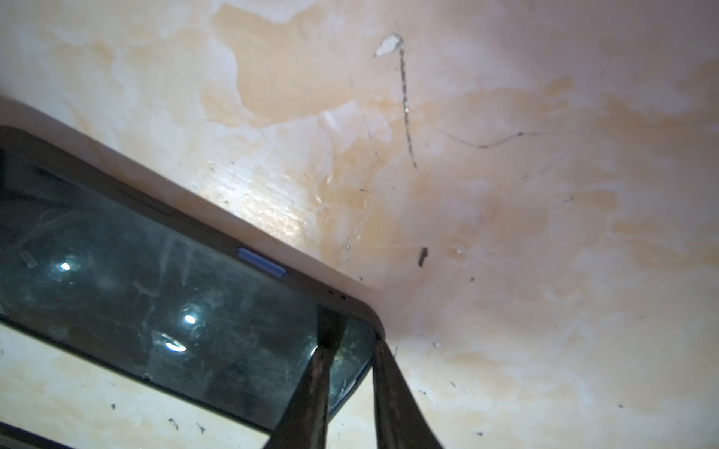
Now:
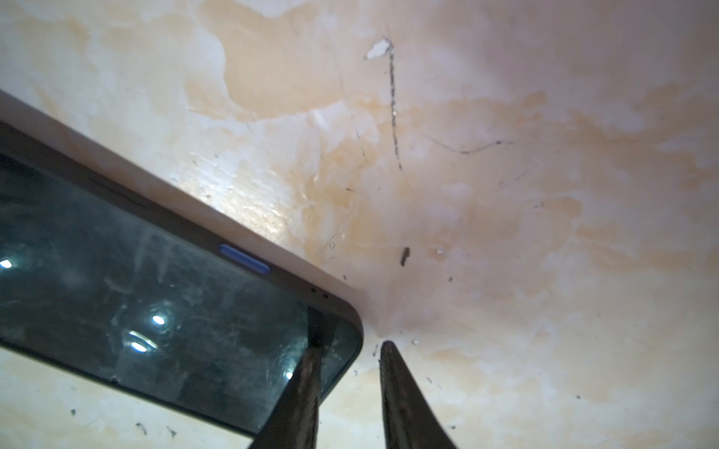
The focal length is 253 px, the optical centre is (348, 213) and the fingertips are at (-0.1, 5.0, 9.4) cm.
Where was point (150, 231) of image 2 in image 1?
[173, 238]
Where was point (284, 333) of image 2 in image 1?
[302, 334]
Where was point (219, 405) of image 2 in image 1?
[242, 403]
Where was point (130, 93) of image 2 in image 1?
[152, 107]
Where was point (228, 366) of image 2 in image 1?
[250, 366]
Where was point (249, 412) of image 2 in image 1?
[271, 411]
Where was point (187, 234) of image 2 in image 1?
[207, 239]
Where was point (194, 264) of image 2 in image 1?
[214, 268]
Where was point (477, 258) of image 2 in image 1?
[500, 257]
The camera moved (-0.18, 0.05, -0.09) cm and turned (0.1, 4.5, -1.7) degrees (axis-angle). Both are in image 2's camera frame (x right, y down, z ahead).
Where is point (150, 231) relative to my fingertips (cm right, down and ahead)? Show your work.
In image 1: (173, 238)
Lens distortion: small
Corrected for the turn = (173, 238) rotated by (-0.1, -4.5, 1.7) degrees = (141, 234)
Shift in x = 141 - 150 = -9 px, too small to triangulate
Depth by eye ≈ 7.8 cm
Right of the camera = (x - centre x) · depth / focal length = (150 - 348) · 7.8 / 253 = -6.1 cm
Down from the camera = (y - centre y) · depth / focal length = (231 - 213) · 7.8 / 253 = 0.6 cm
Offset = (right, down, depth) - fingertips = (-6.1, 0.6, 7.8) - (-0.1, 5.0, 9.4) = (-6.0, -4.4, -1.6) cm
Between the fingers? no
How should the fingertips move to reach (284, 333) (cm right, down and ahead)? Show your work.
In image 1: (302, 334)
Lens distortion: small
Corrected for the turn = (302, 334) rotated by (-0.1, -4.5, 1.7) degrees = (277, 335)
Shift in x = 277 - 284 = -7 px, too small to triangulate
Depth by eye ≈ 9.2 cm
Right of the camera ≈ -2.3 cm
Down from the camera ≈ 4.1 cm
Offset = (right, down, depth) - fingertips = (-2.3, 4.1, 9.2) - (-0.1, 5.0, 9.4) = (-2.2, -0.9, -0.2) cm
Between the fingers? maybe
